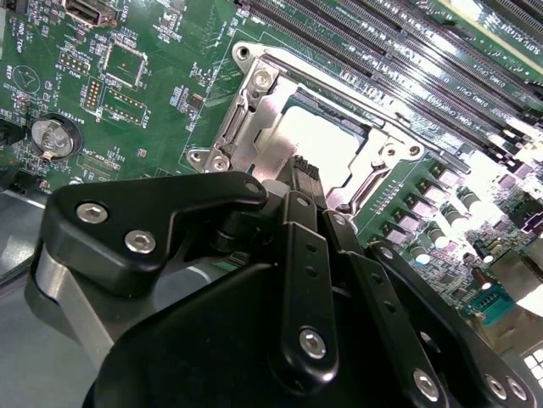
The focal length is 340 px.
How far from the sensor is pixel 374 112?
6.07 inches

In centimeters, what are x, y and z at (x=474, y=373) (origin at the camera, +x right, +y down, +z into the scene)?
(5.0, 4.2, 8.1)

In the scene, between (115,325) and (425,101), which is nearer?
(115,325)

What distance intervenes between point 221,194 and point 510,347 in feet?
0.663

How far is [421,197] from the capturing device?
0.176 m

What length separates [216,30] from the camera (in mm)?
141

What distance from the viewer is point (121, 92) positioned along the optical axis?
0.156 m

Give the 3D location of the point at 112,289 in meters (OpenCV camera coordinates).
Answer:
(-0.033, 0.018, 0.070)

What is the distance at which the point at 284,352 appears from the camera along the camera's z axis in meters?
0.060

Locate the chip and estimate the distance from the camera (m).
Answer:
(318, 147), 0.159 m

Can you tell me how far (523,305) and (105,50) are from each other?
0.244m

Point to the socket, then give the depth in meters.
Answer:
[254, 111], 0.153 meters

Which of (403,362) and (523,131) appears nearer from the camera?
(403,362)

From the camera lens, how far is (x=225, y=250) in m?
0.111

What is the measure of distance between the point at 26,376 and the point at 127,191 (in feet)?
0.311

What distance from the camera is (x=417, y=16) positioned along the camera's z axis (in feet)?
0.438

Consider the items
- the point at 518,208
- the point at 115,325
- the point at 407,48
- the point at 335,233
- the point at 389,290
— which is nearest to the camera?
the point at 115,325

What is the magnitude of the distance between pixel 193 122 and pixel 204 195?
2.98 inches

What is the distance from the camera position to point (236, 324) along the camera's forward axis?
6.9cm
